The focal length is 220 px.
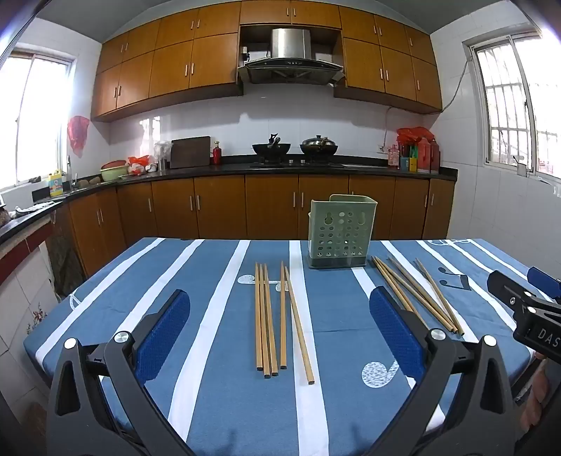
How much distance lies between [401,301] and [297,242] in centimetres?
31.6

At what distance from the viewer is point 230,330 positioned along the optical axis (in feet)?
0.88

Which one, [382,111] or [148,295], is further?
[382,111]

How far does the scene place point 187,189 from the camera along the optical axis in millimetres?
1467

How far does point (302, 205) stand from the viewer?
5.091 ft

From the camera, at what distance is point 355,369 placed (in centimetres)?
20.0

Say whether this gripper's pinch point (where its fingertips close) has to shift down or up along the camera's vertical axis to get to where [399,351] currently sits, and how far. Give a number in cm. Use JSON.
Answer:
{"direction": "down", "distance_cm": 1.7}

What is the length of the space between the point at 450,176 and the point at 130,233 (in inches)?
114.97

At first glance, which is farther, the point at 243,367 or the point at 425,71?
the point at 425,71

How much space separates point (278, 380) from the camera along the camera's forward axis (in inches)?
7.63

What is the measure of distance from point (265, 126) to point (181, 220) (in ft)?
3.73

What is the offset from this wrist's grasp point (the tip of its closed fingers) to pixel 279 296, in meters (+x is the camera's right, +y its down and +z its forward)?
(-0.001, 0.080, 0.217)

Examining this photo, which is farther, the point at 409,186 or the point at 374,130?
the point at 374,130

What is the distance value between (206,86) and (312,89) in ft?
3.29

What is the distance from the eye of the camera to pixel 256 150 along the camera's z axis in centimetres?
164.6

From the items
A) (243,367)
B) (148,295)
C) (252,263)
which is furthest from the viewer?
(252,263)

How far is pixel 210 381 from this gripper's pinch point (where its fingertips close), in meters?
0.16

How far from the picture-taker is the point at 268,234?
161.2cm

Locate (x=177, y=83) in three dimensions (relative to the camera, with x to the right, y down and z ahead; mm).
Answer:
(-857, -1211, 1367)

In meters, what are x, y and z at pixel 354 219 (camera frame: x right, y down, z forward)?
(0.145, -0.016, 0.401)

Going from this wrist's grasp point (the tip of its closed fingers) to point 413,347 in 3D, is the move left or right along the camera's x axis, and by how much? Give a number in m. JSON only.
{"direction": "right", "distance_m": 0.051}

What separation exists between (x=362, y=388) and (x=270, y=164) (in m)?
1.59

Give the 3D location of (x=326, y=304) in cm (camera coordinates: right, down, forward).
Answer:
(7.5, 12.2, 32.5)

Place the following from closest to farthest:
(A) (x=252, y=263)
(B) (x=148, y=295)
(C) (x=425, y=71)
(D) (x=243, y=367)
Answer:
1. (D) (x=243, y=367)
2. (B) (x=148, y=295)
3. (A) (x=252, y=263)
4. (C) (x=425, y=71)

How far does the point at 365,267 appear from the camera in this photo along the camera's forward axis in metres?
0.43

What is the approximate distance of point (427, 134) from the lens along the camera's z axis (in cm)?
168.5

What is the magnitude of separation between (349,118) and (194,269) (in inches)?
80.72
